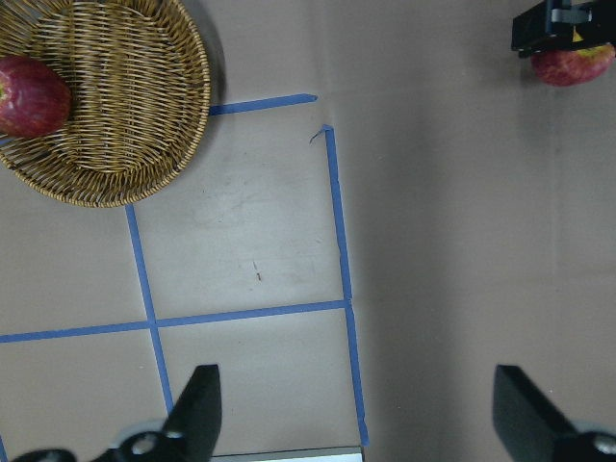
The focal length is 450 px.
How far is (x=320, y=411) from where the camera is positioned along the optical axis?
1.779 ft

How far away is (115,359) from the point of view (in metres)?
0.54

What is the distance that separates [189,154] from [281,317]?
0.21m

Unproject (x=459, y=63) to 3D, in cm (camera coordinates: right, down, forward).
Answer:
(14.6, -17.0, 45.6)

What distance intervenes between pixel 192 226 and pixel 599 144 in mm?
447

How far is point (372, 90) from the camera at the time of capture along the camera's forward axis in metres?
0.47

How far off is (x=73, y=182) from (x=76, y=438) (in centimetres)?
33.1

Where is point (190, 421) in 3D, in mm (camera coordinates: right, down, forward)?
(-31, 47, 109)

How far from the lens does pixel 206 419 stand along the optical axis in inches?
4.84

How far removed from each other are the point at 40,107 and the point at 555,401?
644mm

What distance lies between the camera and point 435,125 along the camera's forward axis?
1.544 ft

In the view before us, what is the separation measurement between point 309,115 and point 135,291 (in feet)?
0.92

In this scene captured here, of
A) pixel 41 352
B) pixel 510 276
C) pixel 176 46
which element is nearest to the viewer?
pixel 176 46

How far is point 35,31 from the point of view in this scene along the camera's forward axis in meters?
0.45

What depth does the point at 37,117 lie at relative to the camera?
430 millimetres

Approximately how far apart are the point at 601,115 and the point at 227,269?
432 mm

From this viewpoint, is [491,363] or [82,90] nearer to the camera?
[82,90]

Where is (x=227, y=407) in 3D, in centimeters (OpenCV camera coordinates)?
(-10.8, 21.5, 54.5)

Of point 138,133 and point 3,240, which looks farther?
point 3,240

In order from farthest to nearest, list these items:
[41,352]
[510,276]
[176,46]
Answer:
[41,352] → [510,276] → [176,46]

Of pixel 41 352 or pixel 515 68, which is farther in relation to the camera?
pixel 41 352

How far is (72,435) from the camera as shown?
565 mm

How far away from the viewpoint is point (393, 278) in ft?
1.66
